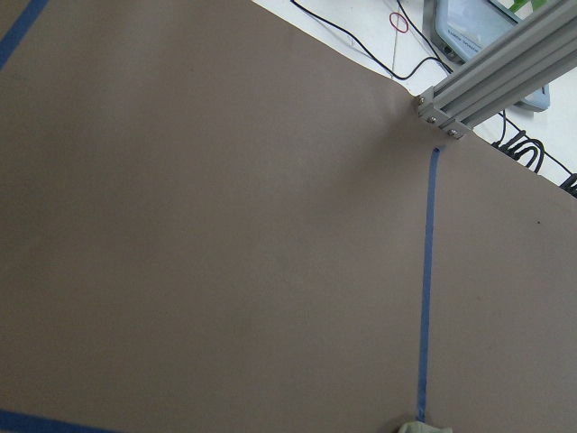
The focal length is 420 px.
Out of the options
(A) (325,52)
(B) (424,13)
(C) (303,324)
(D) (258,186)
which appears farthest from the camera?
(B) (424,13)

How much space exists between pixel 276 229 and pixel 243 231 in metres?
0.029

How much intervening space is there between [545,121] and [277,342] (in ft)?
2.625

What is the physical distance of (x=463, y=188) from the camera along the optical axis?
0.487m

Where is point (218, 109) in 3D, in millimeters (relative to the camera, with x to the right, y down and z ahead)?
(-60, -94, 359)

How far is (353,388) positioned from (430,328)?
105 mm

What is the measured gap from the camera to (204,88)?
35.9cm

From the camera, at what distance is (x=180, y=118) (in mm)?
339

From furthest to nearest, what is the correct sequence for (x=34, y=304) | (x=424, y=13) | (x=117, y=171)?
(x=424, y=13)
(x=117, y=171)
(x=34, y=304)

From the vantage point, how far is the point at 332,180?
39.4cm

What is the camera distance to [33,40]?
0.988ft

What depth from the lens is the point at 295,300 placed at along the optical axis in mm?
335

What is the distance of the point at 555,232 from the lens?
55.1 cm

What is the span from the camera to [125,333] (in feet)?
0.884

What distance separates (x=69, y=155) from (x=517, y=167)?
0.526 meters

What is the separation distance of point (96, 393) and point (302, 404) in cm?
14.3

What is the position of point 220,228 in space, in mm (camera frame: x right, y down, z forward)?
(-53, 8, 324)

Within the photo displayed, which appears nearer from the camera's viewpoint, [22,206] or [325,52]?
[22,206]

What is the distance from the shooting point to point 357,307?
1.186 feet

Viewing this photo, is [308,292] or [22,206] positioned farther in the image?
[308,292]

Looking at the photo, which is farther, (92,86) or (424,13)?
(424,13)

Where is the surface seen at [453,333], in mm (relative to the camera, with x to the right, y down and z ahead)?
(159, 111, 405)

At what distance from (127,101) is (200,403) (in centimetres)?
22.6
